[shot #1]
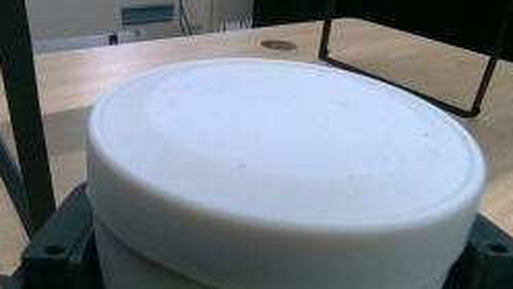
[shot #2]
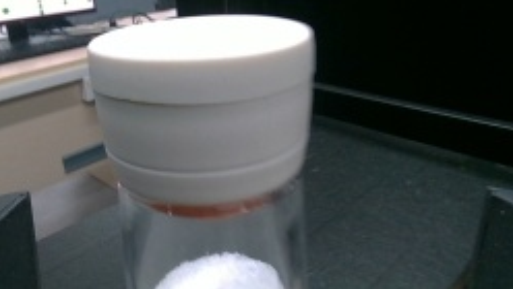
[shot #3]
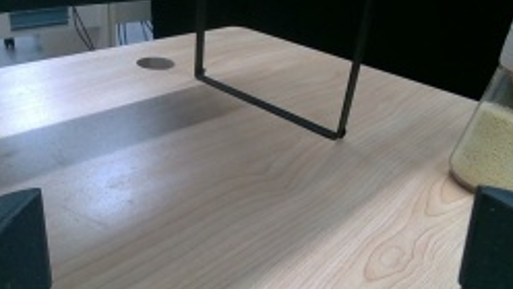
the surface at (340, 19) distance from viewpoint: 94.9 cm
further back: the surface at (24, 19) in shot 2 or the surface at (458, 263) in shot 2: The surface at (24, 19) in shot 2
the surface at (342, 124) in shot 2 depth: 42.1 cm
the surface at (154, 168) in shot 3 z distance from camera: 35.0 cm
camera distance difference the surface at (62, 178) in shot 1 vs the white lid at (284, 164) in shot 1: 19.9 cm
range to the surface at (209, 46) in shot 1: 58.6 cm
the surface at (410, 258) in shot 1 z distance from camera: 5.7 cm
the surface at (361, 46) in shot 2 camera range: 130.1 cm
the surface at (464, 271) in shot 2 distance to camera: 23.6 cm
